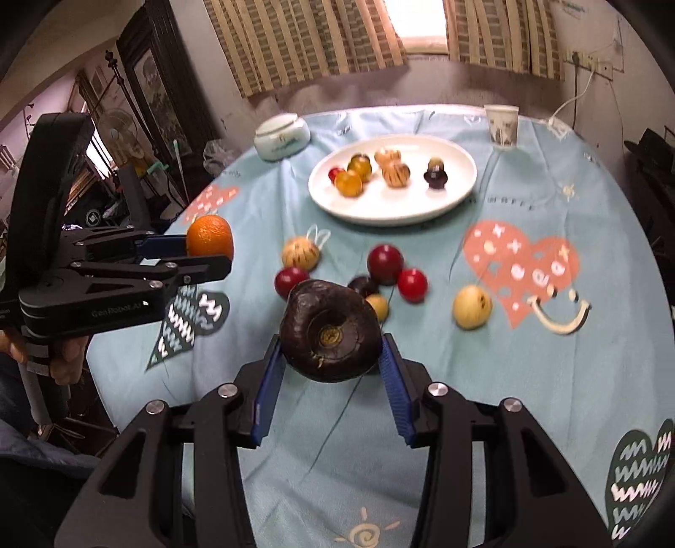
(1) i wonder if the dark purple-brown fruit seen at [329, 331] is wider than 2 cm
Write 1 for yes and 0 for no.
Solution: 1
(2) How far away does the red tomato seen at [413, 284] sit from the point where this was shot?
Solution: 23.5 cm
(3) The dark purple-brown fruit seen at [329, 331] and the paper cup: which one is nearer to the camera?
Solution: the dark purple-brown fruit
